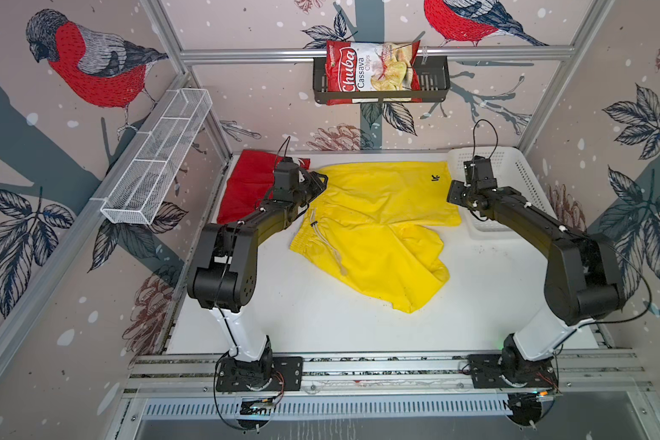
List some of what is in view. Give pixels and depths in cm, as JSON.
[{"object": "horizontal aluminium frame bar", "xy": [429, 55], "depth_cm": 93.5}, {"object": "red cassava chips bag", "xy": [352, 67], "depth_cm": 90.7}]
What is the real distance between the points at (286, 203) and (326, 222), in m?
0.282
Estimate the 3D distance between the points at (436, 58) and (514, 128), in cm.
50.2
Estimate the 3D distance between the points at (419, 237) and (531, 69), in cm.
66.7
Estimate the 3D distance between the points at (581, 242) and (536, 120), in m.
0.786
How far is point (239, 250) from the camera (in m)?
0.512
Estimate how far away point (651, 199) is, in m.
0.717
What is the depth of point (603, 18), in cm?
87.0
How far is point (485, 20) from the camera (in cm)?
92.0
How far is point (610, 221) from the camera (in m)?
0.841
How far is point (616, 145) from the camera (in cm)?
80.4
